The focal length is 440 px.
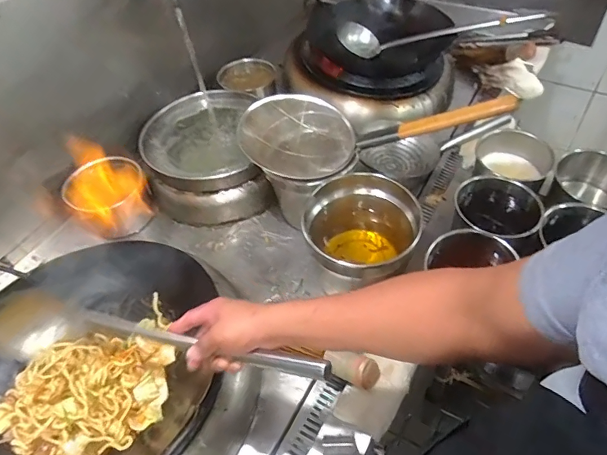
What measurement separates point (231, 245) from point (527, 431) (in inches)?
34.42

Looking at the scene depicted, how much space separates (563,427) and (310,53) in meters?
1.19

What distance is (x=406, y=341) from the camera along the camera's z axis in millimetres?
482

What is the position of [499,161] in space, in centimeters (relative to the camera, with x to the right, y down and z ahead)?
(48.1, -16.2, 103.0)

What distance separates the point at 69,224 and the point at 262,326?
805 millimetres

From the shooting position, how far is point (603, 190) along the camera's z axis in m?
0.92

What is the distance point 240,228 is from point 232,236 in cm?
2.9

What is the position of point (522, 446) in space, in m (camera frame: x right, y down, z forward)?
(0.136, 0.136, 0.265)

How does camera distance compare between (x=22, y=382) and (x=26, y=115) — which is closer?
(x=22, y=382)

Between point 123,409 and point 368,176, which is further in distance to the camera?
point 368,176

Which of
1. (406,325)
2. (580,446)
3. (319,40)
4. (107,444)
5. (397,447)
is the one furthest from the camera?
(319,40)

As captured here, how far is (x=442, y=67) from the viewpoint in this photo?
131.3 centimetres

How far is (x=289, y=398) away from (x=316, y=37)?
0.93 meters

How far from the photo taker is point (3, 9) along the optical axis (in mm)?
886

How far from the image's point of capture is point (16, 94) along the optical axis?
0.99 metres

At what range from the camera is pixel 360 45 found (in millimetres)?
1360

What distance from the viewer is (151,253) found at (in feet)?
2.69

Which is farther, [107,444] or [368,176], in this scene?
[368,176]

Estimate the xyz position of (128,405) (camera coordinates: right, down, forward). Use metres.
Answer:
(-0.268, 0.275, 0.724)

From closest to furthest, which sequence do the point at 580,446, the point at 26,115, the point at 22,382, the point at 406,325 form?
the point at 580,446 → the point at 406,325 → the point at 22,382 → the point at 26,115

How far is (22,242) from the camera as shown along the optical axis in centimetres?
110.4

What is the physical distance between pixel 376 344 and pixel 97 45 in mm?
1025

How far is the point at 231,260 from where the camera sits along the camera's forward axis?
105.7 cm
